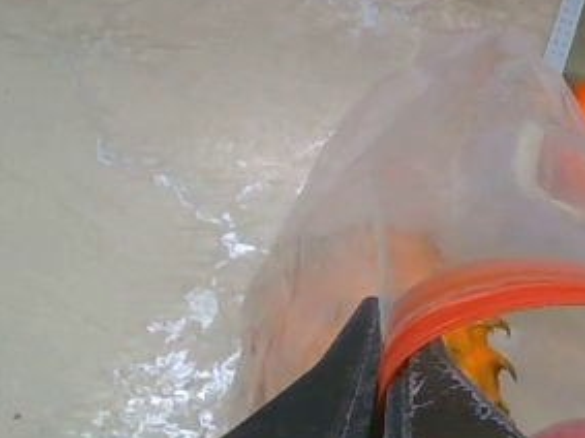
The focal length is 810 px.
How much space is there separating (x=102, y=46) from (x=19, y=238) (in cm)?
11.5

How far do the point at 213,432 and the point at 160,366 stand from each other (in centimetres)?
4.2

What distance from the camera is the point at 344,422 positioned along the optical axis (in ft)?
0.291

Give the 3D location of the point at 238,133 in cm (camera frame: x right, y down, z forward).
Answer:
(-2.8, -4.7, 45.1)

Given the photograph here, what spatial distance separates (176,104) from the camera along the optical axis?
457 mm

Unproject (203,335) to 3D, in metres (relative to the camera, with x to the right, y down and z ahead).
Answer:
(-0.042, 0.058, 0.420)

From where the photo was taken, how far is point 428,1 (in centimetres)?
47.1

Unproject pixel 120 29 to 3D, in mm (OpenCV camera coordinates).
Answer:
(-95, -107, 473)

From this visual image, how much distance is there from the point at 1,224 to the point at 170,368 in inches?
4.59

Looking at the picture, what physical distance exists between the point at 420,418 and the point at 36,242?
37.8cm

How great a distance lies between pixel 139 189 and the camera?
0.444 m

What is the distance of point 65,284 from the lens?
0.431m

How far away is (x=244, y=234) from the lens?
1.424 feet

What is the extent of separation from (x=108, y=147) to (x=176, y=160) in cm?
3.7

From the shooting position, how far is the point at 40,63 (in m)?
0.469

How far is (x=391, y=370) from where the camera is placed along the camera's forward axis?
4.20 inches

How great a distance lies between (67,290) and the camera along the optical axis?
1.411 ft
